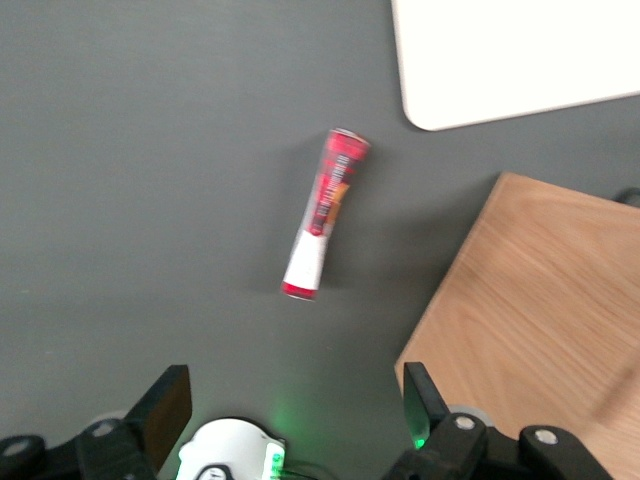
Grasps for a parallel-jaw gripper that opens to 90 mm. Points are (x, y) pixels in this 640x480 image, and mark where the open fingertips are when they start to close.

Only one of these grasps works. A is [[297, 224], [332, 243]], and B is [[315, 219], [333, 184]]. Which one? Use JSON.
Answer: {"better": "A", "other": "too_narrow"}

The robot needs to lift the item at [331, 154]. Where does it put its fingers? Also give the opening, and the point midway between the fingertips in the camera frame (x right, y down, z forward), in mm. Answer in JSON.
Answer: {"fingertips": [[301, 209], [338, 221]], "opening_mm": 49, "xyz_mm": [-4, -37, 482]}

